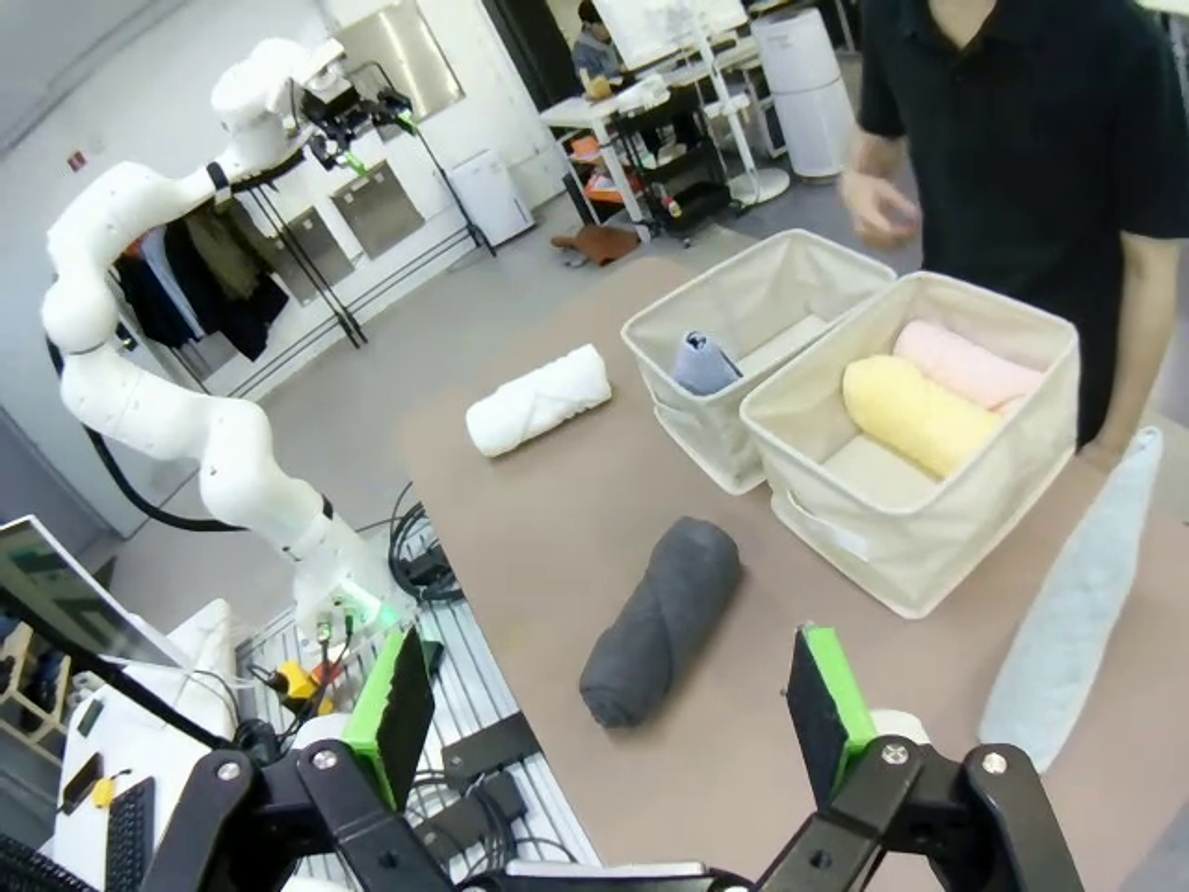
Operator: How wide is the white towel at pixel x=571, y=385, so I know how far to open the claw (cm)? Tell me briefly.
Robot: Around 8.4 cm, I'd say.
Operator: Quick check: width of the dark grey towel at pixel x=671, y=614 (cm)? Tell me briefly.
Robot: Probably around 7.9 cm.
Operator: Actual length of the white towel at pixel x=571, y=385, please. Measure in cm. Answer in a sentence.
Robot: It measures roughly 21.4 cm.
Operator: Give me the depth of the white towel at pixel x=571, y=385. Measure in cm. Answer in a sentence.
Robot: The depth is 92.7 cm.
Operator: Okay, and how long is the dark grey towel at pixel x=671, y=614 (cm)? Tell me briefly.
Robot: Probably 21.1 cm.
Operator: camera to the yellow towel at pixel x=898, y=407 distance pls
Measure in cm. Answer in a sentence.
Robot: Its depth is about 63.1 cm.
